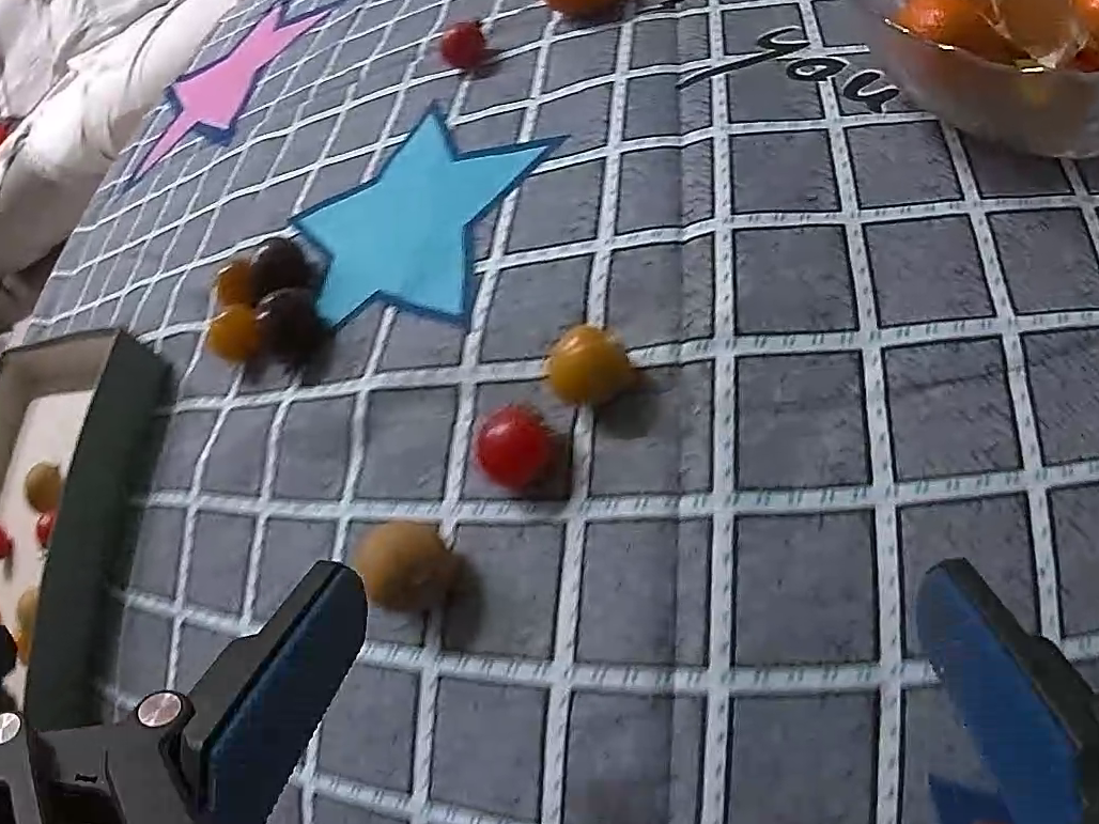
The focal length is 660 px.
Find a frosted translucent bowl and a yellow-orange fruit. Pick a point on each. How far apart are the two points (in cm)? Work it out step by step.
Frosted translucent bowl: pixel (1063, 122), depth ≈ 15.0 cm
Yellow-orange fruit: pixel (589, 364), depth ≈ 16.8 cm
Gap in the image plane ≈ 15.2 cm
Depth gap = 16.8 - 15.0 = 1.8 cm
Straight-line distance = sqrt(gap in the image plane^2 + depth gap^2) = sqrt(15.2^2 + 1.8^2) = 15.3 cm
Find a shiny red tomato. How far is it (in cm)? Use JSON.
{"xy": [514, 448], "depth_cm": 16.5}
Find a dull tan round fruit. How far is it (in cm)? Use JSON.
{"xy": [407, 562], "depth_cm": 15.3}
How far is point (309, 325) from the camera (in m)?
0.22
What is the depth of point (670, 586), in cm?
15.3
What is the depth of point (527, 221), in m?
0.22
